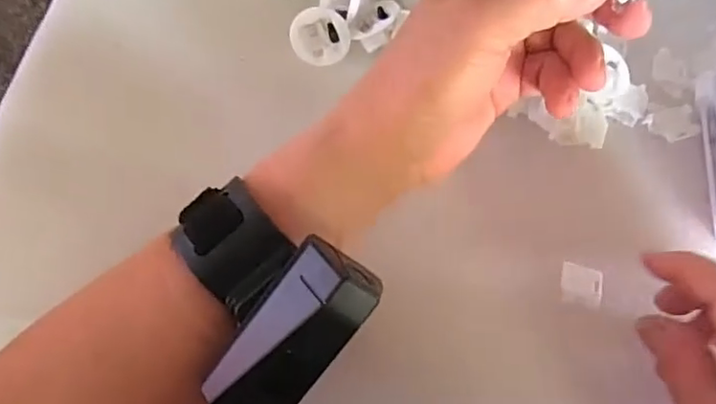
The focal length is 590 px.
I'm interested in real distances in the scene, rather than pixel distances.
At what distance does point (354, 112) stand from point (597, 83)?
3.99 inches

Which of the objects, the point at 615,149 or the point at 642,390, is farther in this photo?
the point at 615,149

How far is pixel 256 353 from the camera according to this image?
0.201 meters

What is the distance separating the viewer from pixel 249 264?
0.226 meters

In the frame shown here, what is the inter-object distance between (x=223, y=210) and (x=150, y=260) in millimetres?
35

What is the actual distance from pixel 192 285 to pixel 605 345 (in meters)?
0.190

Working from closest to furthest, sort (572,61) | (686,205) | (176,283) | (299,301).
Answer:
(299,301), (176,283), (572,61), (686,205)

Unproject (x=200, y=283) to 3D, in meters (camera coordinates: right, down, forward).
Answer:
(-0.060, 0.031, 0.226)

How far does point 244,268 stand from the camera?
0.741ft

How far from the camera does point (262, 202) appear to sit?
0.233m

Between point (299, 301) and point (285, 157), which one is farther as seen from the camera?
point (285, 157)

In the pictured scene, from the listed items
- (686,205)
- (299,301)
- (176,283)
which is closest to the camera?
(299,301)

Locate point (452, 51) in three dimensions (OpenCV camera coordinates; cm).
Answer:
(3.5, -5.5, 21.7)

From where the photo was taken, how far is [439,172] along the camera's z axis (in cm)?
26.0

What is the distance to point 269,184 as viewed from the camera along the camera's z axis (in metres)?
0.237

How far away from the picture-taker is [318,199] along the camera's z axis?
235 millimetres

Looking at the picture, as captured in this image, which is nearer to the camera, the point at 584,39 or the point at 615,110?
the point at 584,39

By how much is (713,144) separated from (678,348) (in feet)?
0.445

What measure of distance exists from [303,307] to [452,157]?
0.102 metres

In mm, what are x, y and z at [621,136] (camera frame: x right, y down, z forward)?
(147, -36, 327)

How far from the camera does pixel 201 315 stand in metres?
0.223

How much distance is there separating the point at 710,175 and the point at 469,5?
0.182 m

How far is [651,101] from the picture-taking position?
33.5 centimetres
